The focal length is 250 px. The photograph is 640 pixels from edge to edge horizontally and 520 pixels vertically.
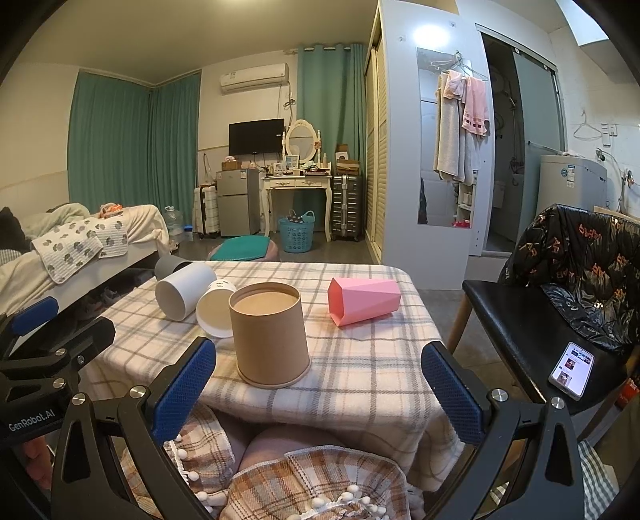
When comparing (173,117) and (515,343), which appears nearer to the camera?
(515,343)

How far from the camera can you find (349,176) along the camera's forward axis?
2.44 meters

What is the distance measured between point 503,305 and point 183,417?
0.67 meters

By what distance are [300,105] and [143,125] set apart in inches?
95.72

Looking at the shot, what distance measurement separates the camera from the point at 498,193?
2.23 metres

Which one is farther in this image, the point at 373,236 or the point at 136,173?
the point at 136,173

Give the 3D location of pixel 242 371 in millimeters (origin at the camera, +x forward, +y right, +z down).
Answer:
(246, -85, 112)

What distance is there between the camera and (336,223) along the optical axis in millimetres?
2638

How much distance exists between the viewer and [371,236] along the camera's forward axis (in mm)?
2308

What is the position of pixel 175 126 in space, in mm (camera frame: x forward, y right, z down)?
(2739, -2151, -2121)

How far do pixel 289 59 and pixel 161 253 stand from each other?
2.76 m

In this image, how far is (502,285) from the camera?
59.5 centimetres

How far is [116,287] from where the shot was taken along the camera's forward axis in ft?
4.48

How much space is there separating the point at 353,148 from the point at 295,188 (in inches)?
33.46

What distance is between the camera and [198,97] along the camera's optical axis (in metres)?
2.57

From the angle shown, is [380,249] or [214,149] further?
[214,149]

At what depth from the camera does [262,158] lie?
280.7 centimetres
